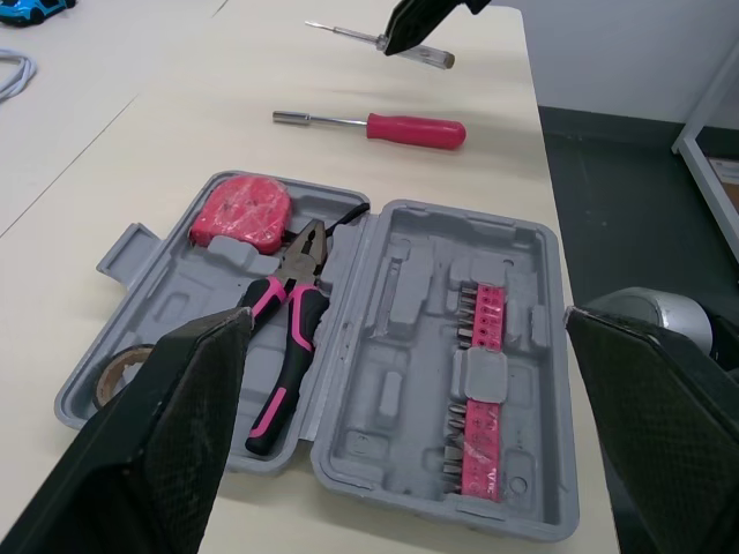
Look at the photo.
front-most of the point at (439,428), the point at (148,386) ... point at (148,386)
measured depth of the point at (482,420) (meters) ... 0.220
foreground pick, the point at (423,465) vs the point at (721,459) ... point at (721,459)
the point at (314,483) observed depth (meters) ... 0.216
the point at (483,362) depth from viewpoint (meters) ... 0.239
